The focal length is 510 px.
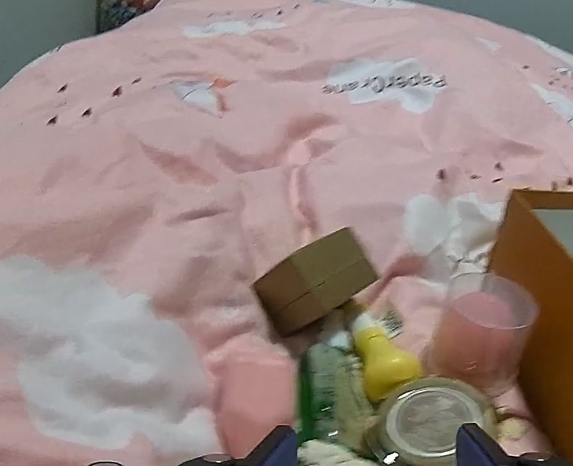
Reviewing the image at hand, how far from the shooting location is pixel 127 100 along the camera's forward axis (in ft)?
1.678

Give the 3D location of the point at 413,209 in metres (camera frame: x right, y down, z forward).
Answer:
(0.103, -0.020, 0.407)

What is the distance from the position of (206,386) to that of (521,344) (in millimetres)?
190

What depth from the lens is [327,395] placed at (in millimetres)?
284

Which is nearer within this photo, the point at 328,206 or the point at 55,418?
the point at 55,418

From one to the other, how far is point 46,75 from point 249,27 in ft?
1.159

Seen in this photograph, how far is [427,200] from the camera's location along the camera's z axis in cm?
41.7

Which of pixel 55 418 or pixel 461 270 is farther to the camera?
pixel 461 270

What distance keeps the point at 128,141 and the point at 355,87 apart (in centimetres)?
39.6

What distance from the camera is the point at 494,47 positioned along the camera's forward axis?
1.025 meters

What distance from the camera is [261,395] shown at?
10.38 inches

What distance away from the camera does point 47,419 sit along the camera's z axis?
18.9 centimetres

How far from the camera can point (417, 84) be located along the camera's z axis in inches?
26.65

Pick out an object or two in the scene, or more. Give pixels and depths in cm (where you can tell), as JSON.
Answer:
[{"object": "yellow squeeze bottle", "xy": [385, 361], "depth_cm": 29.6}, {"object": "clear plastic cup", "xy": [484, 334]}, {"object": "green-labelled clear bottle", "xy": [327, 389]}, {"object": "silver lid", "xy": [429, 430], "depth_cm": 24.9}, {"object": "small brown cardboard box", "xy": [316, 282], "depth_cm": 31.3}, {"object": "pink cloud-print bedspread", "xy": [115, 180], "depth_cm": 33.2}]

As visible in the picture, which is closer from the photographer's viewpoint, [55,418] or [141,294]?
[55,418]

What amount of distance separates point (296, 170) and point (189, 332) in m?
0.221

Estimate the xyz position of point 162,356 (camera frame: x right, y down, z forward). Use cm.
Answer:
(-6.7, 6.2, 25.8)

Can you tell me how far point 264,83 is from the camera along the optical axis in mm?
687
